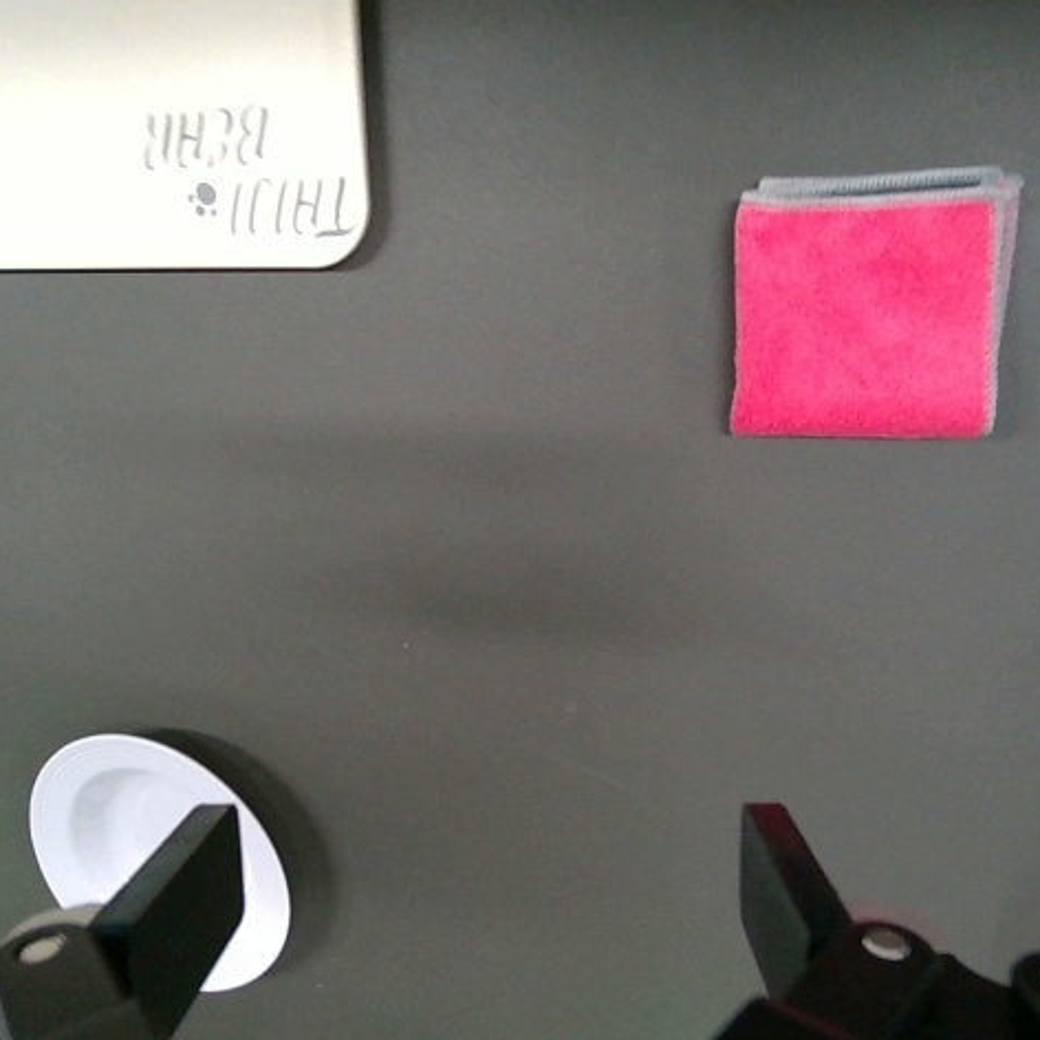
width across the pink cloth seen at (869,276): 11.9 centimetres.
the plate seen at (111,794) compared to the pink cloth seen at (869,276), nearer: The pink cloth.
